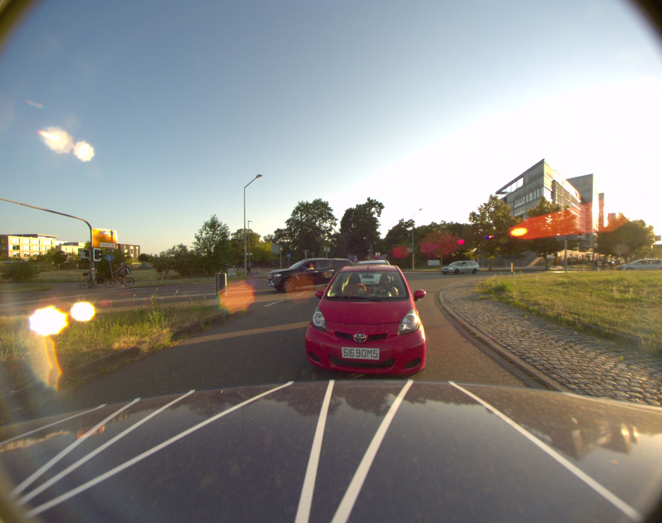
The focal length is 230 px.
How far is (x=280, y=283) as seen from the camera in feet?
39.1

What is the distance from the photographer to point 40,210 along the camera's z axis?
14763 mm

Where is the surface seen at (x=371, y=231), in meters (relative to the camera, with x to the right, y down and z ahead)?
(8.18, -6.74, 47.99)

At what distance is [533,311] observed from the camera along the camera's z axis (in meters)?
6.25

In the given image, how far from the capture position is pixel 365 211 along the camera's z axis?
167 feet

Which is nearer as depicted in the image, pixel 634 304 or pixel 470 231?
pixel 634 304

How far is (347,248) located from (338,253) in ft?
7.41

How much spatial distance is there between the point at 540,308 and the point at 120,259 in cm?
3442

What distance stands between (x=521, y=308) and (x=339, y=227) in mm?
60959

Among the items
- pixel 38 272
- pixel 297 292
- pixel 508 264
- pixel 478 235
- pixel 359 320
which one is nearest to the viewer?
pixel 359 320

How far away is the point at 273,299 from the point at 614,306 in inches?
444

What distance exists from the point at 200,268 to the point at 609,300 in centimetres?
3223

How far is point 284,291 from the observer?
11.9 metres

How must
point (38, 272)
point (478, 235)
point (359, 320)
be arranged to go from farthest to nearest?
point (478, 235) → point (38, 272) → point (359, 320)

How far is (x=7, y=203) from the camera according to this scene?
43.5 ft

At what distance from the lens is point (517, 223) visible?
40123 millimetres

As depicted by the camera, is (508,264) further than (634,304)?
Yes

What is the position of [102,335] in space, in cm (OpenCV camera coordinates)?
(-489, 152, 493)

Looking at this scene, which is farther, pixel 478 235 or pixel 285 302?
pixel 478 235

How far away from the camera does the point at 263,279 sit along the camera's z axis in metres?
24.2

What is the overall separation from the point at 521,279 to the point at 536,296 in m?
7.93

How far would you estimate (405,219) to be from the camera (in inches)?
3001

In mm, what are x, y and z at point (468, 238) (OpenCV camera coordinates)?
(24352, -4646, 41569)
